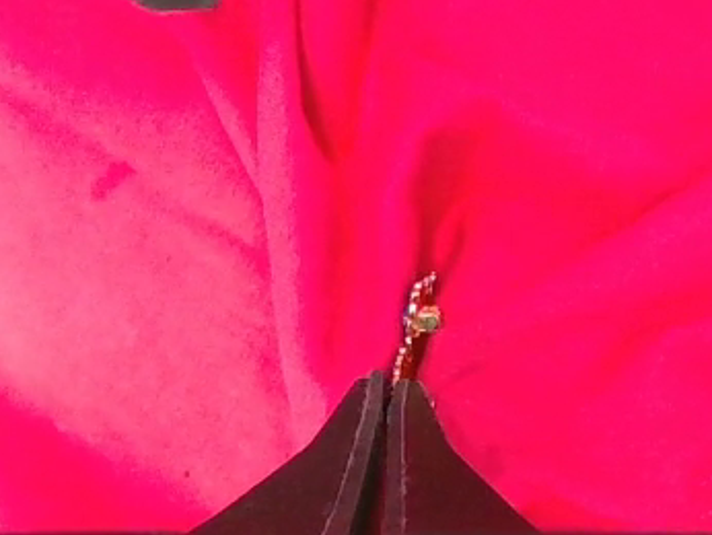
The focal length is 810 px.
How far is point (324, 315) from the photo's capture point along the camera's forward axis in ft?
0.600

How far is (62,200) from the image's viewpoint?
0.195 metres

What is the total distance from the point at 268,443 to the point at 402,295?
4.8 centimetres

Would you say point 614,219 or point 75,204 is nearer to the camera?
point 614,219

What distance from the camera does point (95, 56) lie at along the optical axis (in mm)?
189

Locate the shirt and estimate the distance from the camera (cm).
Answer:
(688, 103), 16.8 cm

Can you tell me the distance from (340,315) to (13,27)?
10.0 cm

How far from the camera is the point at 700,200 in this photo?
16.8cm

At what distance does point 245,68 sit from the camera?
18.2 cm

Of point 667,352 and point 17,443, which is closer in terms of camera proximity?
point 667,352

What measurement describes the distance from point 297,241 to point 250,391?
0.038 meters

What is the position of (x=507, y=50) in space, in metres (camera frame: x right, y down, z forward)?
(0.033, -0.047, 0.173)

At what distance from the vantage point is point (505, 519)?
82 mm

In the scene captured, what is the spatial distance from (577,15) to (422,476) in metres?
0.115

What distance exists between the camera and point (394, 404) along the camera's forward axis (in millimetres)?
129

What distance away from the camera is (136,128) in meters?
0.190

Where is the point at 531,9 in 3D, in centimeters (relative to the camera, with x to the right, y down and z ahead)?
(3.8, -5.5, 17.1)

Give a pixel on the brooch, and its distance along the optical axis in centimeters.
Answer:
(420, 305), 17.9 centimeters
